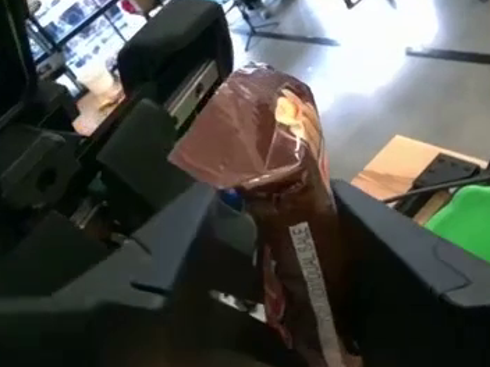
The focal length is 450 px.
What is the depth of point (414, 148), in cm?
68.9
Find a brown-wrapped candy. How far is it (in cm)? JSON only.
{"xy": [248, 150], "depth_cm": 8.9}
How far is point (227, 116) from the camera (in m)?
0.094
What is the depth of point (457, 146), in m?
1.813
